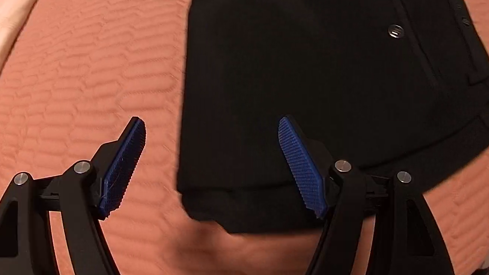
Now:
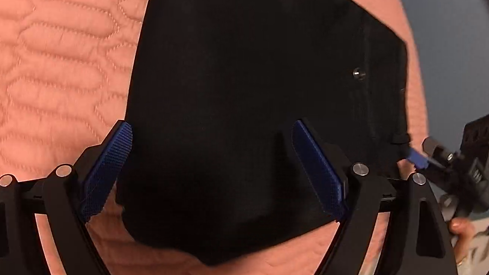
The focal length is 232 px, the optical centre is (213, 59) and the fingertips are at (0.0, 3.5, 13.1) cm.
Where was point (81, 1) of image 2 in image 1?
[150, 73]
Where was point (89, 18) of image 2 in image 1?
[158, 81]
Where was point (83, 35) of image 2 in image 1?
[156, 92]
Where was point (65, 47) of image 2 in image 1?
[146, 103]
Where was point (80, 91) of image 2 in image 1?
[159, 127]
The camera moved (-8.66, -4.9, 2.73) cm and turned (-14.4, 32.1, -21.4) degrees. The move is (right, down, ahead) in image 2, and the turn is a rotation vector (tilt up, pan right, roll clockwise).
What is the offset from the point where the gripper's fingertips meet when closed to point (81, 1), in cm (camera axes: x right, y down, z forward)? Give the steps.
In image 1: (150, 73)
Lens distortion: too large to triangulate
Depth ≈ 14.8 cm
Right of the camera ≈ -9.8 cm
Down from the camera ≈ -4.4 cm
From the fingertips = (right, down, depth) - fingertips = (-9.8, -4.4, 14.8) - (0.0, 3.5, 13.1) = (-9.8, -7.9, 1.7) cm
Is that point where the fingertips would close? no
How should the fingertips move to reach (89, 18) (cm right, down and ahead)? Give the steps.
In image 1: (158, 81)
Lens distortion: too large to triangulate
Depth ≈ 14.8 cm
Right of the camera ≈ -8.9 cm
Down from the camera ≈ -3.0 cm
From the fingertips = (right, down, depth) - fingertips = (-8.9, -3.0, 14.8) - (0.0, 3.5, 13.1) = (-8.9, -6.5, 1.7) cm
Is that point where the fingertips would close? no
